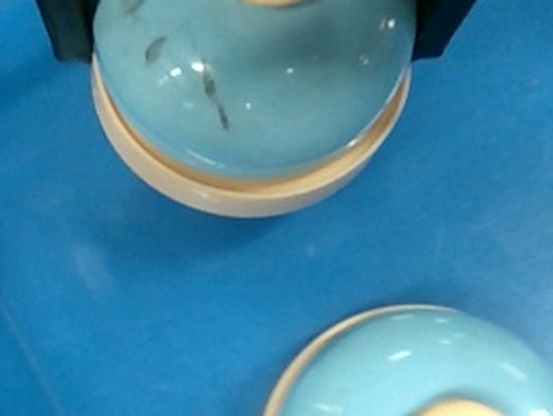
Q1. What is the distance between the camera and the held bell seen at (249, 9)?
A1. 12.9 cm

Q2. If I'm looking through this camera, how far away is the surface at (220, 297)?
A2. 17.5 cm

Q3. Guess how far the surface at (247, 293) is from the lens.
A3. 17.6 cm

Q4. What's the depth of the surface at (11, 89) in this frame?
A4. 18.9 cm

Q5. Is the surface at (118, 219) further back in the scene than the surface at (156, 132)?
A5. yep

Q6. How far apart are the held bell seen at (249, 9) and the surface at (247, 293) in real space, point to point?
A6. 6.9 cm

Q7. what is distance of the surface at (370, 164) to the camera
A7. 18.7 cm

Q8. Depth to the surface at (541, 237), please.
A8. 18.3 cm

